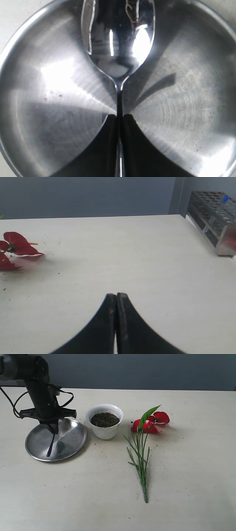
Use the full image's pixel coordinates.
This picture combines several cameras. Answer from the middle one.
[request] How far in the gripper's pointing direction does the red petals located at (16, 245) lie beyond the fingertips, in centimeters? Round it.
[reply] Approximately 29 cm.
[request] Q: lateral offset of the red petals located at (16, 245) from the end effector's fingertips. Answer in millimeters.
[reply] Estimate: 218 mm left.
